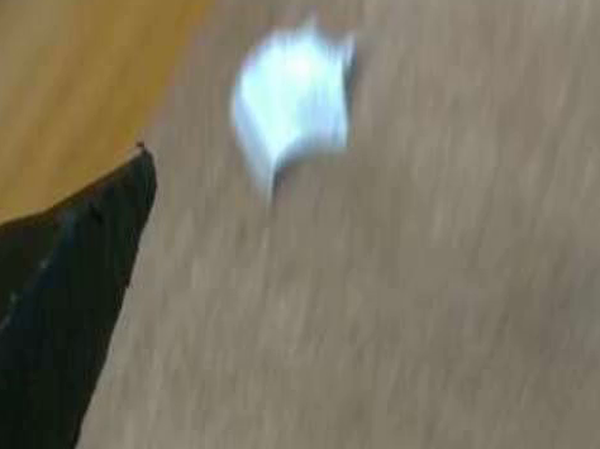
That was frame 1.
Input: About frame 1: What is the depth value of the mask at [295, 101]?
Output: Somewhere near 49.1 cm.
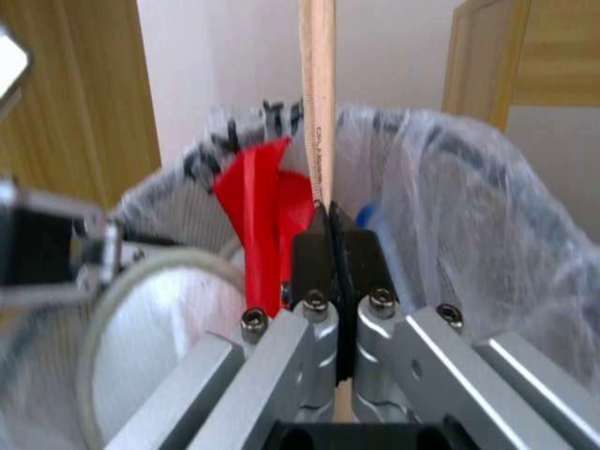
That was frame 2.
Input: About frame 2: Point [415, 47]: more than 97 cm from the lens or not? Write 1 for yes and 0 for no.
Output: 0
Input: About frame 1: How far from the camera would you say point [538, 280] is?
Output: 35.5 cm.
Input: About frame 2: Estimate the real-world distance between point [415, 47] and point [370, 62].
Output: About 11.0 cm, straight-line.
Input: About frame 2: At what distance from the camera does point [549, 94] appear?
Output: It's about 29.9 cm away.
